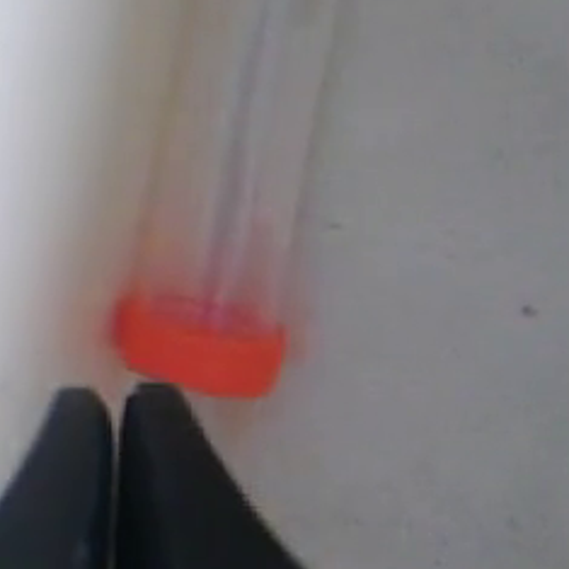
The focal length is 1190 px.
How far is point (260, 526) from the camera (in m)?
0.090
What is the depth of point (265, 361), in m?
0.249
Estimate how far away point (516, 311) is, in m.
0.243
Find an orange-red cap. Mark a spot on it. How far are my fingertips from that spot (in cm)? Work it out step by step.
Where the fingertips would meet: pixel (117, 475), depth ≈ 12.0 cm
Orange-red cap: pixel (204, 354), depth ≈ 24.6 cm
Ahead = object depth - fingertip depth = 24.6 - 12.0 = 12.6 cm
Right of the fingertips ≈ 1.7 cm
Down from the fingertips ≈ 0.9 cm
Total distance = √(ahead² + right² + down²) = √(12.6² + 1.7² + 0.9²) = 12.7 cm
